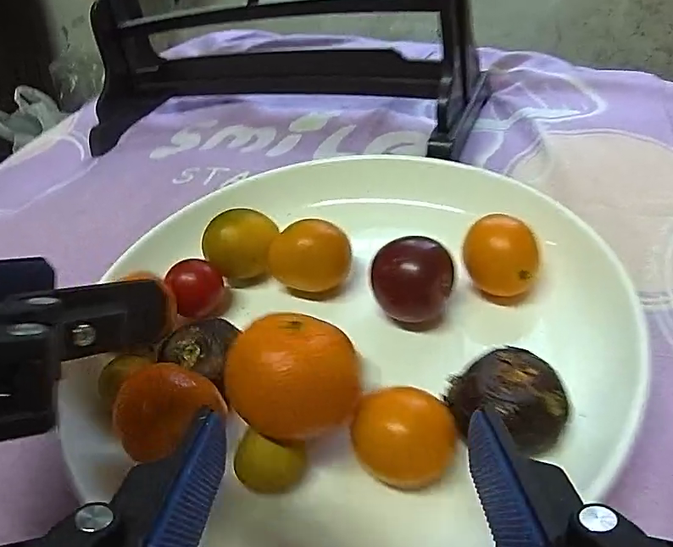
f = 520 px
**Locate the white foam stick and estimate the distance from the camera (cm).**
This image doesn't seem to have a white foam stick in it.

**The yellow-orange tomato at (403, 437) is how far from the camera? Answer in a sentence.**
The yellow-orange tomato at (403, 437) lies at roughly 15.9 centimeters from the camera.

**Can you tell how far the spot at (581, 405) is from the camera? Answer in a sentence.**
From where the picture was taken, the spot at (581, 405) is about 18.1 centimeters away.

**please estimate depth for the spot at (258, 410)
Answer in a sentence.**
In camera coordinates, the spot at (258, 410) has a depth of 16.4 centimeters.

